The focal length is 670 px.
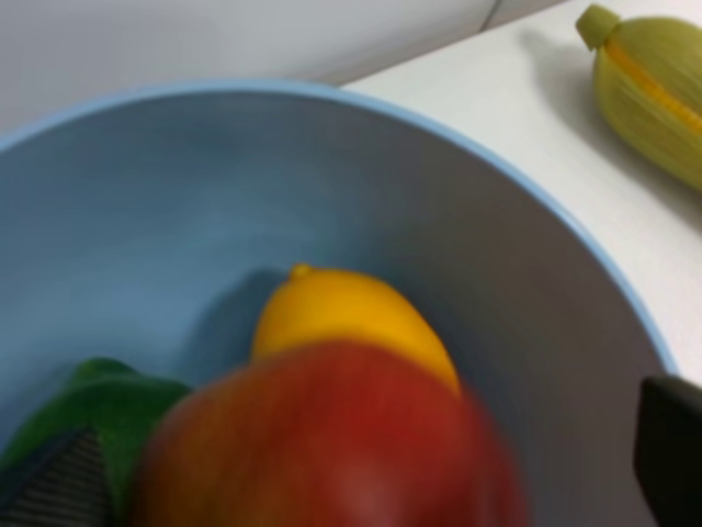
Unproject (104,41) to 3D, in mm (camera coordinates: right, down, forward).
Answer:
(-83, -74, 229)

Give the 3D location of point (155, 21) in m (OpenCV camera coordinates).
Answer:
(-0.068, -0.083, 0.234)

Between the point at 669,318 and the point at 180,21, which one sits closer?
the point at 180,21

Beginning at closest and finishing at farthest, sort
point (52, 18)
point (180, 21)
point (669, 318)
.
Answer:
1. point (52, 18)
2. point (180, 21)
3. point (669, 318)

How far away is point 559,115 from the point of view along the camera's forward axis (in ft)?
1.043

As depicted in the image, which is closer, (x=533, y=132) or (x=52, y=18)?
(x=52, y=18)

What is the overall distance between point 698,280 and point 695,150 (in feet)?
0.190

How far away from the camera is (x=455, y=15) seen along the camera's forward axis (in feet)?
1.085

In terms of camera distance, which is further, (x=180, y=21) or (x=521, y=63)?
(x=521, y=63)

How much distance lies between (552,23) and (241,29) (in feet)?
0.545

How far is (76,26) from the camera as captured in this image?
220 mm

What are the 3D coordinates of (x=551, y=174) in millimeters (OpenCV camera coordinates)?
(91, -39, 304)

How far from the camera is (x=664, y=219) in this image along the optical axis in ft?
1.008

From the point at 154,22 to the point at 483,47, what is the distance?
0.526 feet

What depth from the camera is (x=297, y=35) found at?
278 mm

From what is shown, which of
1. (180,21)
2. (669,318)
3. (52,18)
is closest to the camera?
(52,18)

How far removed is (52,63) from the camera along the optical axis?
226 millimetres

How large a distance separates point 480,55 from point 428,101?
0.042 metres

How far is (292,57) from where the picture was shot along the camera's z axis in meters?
0.288

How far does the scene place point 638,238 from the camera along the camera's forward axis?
30.0 centimetres

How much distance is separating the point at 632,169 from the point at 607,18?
69 millimetres

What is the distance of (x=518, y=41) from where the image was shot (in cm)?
32.9

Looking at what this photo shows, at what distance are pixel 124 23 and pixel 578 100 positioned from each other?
0.687 feet
